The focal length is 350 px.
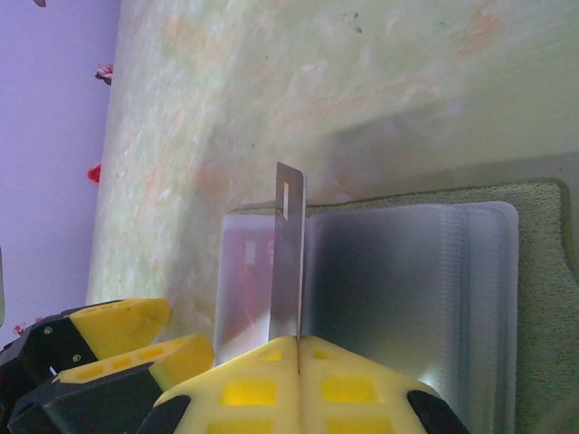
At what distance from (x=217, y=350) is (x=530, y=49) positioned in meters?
0.182

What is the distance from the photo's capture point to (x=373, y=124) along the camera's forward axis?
0.127 metres

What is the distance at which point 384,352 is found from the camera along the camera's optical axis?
0.105m

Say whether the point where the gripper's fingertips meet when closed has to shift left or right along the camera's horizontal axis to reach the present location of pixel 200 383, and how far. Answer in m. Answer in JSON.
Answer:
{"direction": "left", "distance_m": 0.020}

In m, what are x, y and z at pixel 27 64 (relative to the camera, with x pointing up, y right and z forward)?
(0.235, -0.406, 0.535)

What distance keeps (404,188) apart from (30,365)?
205 millimetres

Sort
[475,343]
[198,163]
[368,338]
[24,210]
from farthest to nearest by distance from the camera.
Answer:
[24,210]
[198,163]
[368,338]
[475,343]

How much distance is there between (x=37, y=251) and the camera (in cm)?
55.4

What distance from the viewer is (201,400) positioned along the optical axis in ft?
0.204

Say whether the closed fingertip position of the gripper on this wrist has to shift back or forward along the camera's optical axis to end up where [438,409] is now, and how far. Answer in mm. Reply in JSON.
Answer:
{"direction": "back", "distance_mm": 35}

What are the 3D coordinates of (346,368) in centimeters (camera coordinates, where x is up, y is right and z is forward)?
(-3.1, 1.1, 7.3)

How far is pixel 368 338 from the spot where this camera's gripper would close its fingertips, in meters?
0.028

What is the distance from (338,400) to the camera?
7.1cm

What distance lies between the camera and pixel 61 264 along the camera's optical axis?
575 millimetres

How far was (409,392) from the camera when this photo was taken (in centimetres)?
6.3

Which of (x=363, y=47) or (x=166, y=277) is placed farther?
(x=166, y=277)

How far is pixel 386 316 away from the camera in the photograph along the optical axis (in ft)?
0.342

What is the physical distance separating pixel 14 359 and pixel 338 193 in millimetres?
180

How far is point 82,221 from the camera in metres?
0.592

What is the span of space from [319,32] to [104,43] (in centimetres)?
59.5

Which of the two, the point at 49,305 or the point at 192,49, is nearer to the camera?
the point at 192,49

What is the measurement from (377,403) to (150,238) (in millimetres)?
286

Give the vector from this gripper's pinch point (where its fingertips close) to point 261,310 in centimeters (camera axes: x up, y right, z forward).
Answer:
(-0.5, -1.5, 6.6)

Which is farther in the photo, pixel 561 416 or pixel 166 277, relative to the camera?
pixel 166 277

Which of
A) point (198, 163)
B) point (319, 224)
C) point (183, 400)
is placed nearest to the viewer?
point (183, 400)

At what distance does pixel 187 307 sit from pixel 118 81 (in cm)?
40.1

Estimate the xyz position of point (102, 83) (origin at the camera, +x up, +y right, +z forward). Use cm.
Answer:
(23.0, -32.5, 59.9)
